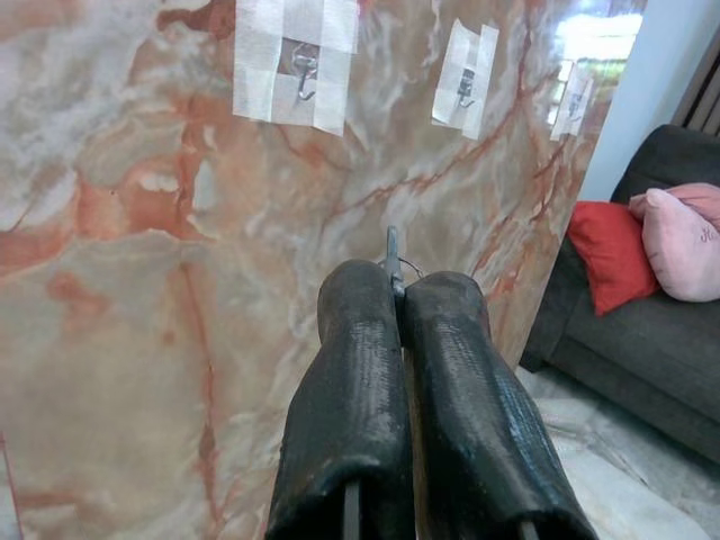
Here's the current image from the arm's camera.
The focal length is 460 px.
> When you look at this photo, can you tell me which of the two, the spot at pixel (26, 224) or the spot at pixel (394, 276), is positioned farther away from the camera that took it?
spot at pixel (26, 224)
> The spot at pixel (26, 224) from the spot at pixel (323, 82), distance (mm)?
207
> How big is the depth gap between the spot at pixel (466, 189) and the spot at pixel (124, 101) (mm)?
289
